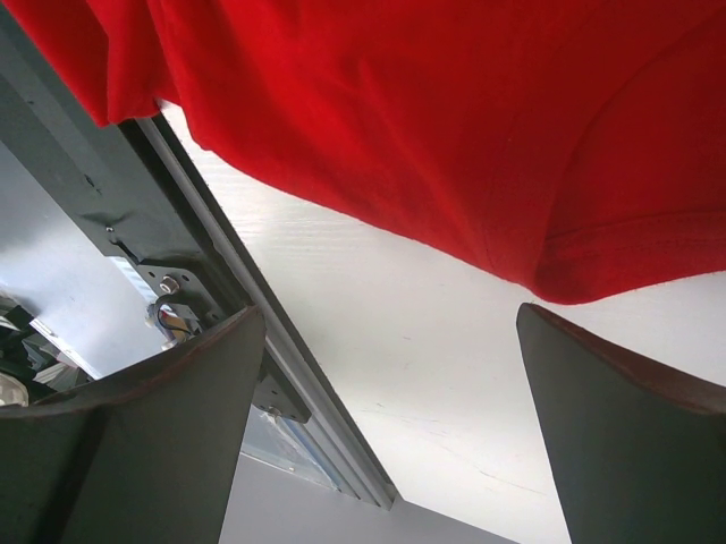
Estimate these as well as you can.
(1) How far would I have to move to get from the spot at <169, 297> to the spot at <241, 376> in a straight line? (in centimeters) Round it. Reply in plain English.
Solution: Straight-line distance, the spot at <169, 297> to the spot at <241, 376>: 24 cm.
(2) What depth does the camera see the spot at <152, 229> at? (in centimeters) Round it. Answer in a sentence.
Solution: The spot at <152, 229> is at a depth of 29 cm.
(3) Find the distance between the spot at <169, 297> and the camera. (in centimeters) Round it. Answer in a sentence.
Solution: The spot at <169, 297> is at a depth of 33 cm.
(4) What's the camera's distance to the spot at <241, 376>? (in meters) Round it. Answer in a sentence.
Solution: The distance from the camera to the spot at <241, 376> is 0.12 m.
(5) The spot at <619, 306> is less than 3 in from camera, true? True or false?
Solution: false
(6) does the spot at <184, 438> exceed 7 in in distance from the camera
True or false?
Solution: false
